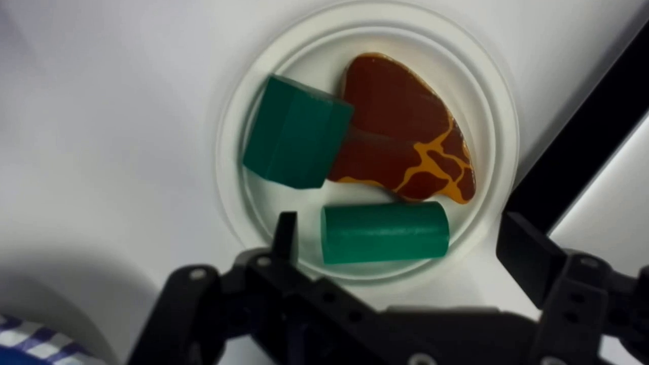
Prompt: What's the distance to the faceted block @ (299, 134) from the camera position, in centimetres?
Response: Around 15.8cm.

Prompt: Quick check: width of the round block @ (385, 232), in centimetres?
Response: Around 3.0cm.

Prompt: Camera-to-bowl range, in centimetres?
Response: Around 16.2cm.

Prompt: Sanity check: how long is the round block @ (385, 232) really, in centimetres?
Response: Around 6.6cm.

Prompt: Give the depth of the steak relative to the camera. Give it in centimetres.
Response: Around 18.7cm.

